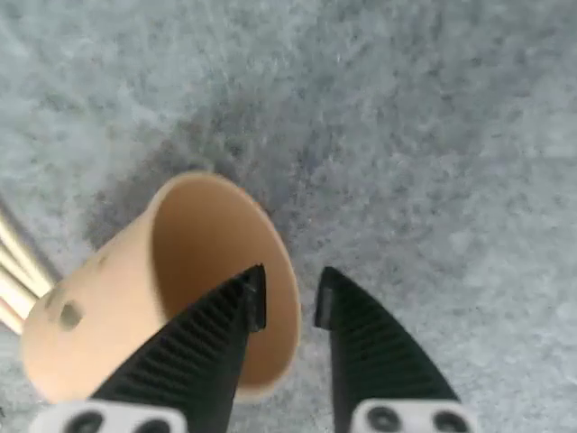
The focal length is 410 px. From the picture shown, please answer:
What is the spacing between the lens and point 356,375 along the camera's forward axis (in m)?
0.09

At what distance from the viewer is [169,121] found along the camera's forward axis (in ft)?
0.50

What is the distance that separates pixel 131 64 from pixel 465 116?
121mm

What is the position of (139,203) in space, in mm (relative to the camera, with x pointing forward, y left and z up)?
(173, 67, 6)

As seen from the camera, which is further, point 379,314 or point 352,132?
point 352,132

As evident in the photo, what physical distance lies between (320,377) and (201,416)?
15.6 centimetres

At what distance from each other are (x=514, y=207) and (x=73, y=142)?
178 mm

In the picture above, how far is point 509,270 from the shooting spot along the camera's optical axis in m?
0.18

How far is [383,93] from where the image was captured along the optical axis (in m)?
0.14

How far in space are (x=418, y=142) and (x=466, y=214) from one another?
3.9 cm

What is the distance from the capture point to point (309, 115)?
5.92 inches

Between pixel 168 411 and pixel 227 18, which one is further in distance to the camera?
pixel 227 18

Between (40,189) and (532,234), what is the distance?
20.8cm

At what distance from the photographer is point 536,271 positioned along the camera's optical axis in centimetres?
18.0

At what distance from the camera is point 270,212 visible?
17.1cm

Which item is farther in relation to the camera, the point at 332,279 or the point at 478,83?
the point at 478,83

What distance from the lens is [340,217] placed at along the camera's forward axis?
0.17m

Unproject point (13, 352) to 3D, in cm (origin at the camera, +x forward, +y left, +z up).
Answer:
(22.6, 15.9, -7.6)

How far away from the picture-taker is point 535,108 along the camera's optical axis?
0.477ft

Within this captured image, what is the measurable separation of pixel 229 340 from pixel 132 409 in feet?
0.10

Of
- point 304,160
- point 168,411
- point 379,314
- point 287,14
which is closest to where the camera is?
point 168,411

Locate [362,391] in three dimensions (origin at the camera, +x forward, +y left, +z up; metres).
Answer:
(0.082, -0.013, -0.035)

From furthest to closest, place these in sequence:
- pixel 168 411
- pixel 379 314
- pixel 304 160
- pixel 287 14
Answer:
1. pixel 304 160
2. pixel 287 14
3. pixel 379 314
4. pixel 168 411
